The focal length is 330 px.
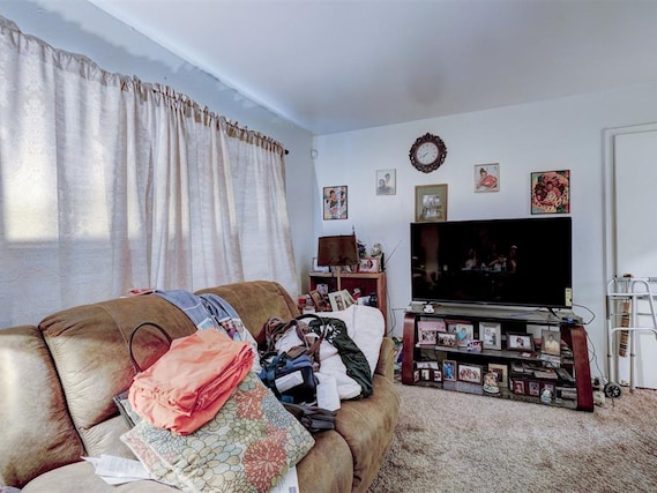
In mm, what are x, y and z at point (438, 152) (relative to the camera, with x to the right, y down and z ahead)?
(1065, -902, 3122)

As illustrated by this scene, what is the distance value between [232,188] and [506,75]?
2149mm

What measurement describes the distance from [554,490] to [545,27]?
2.40 metres

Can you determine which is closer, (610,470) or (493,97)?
(610,470)

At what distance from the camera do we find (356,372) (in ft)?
5.12

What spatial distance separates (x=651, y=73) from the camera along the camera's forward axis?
2.30 metres

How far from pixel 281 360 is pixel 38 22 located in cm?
177

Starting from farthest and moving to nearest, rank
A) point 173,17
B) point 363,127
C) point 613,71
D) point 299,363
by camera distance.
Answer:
point 363,127 → point 613,71 → point 173,17 → point 299,363

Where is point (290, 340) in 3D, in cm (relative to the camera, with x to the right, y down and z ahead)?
(-19, 48, 171)

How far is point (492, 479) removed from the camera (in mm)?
1576

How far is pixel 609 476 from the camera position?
1.57 meters

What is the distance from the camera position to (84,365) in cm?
108

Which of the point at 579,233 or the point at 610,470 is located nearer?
the point at 610,470

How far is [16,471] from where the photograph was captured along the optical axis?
0.98m

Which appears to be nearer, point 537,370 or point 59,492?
point 59,492

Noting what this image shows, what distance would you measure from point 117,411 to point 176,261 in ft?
3.19

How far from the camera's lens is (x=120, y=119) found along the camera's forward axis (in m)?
1.69

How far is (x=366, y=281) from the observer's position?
3.35 metres

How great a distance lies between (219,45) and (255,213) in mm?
1149

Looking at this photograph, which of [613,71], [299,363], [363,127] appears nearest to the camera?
[299,363]

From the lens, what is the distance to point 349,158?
3521 millimetres

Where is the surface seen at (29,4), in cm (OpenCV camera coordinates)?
(-124, -101, 142)

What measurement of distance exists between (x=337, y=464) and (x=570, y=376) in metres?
2.19
